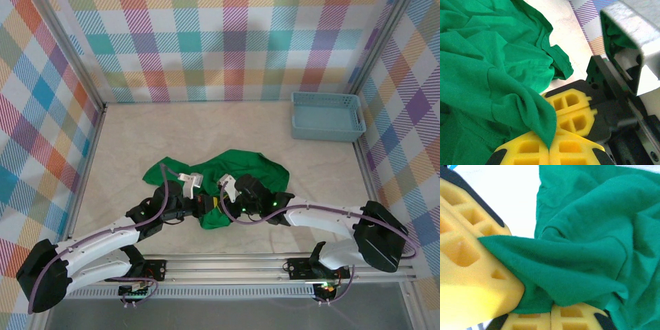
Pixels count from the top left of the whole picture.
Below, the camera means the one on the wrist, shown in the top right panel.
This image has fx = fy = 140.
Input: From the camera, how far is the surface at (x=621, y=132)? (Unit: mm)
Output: approximately 99 mm
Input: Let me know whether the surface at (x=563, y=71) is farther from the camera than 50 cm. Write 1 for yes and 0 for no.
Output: 0
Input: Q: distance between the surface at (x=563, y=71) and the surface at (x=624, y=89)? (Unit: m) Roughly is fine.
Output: approximately 0.20 m
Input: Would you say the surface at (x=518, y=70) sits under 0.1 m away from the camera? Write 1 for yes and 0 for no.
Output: 0
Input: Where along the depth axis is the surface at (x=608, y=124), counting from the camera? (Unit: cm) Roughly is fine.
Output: approximately 9 cm
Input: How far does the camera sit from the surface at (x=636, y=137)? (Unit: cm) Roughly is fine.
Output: approximately 10 cm
